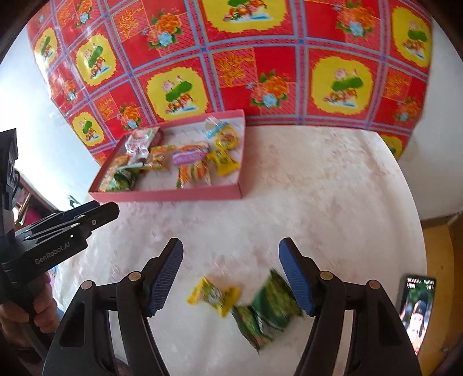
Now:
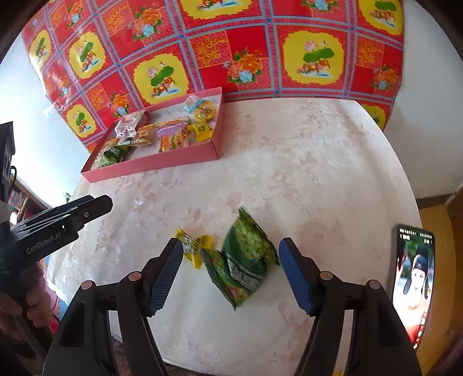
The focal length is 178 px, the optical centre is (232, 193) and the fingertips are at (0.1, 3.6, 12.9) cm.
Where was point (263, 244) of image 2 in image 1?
[291, 302]
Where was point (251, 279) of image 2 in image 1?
[276, 331]
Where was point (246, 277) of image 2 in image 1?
[272, 330]
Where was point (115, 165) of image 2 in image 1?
[126, 193]
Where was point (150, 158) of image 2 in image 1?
[167, 191]
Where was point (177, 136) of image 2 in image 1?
[197, 167]
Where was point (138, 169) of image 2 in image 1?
[152, 199]
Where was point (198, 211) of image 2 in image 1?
[222, 257]
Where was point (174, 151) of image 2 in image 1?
[195, 188]
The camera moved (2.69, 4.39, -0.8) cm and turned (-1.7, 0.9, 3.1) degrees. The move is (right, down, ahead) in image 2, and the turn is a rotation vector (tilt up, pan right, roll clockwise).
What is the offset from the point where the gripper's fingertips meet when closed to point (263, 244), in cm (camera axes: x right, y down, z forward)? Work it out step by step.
In image 1: (291, 302)
Lens distortion: too large to triangulate
Depth by eye ≈ 13.0 cm
Right of the camera ≈ 2.4 cm
Down from the camera ≈ 3.9 cm
Offset = (right, down, depth) - fingertips = (2.4, 3.9, 13.0) - (0.1, 3.6, 12.9) = (2.3, 0.3, 0.1) cm
Between the fingers? maybe
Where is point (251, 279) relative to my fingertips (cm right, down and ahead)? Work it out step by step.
In image 1: (276, 331)
Lens distortion: too large to triangulate
Depth by eye ≈ 12.3 cm
Right of the camera ≈ 1.4 cm
Down from the camera ≈ 6.5 cm
Offset = (right, down, depth) - fingertips = (1.4, 6.5, 12.3) - (0.1, 3.6, 12.9) = (1.3, 2.9, -0.6) cm
Between the fingers? no
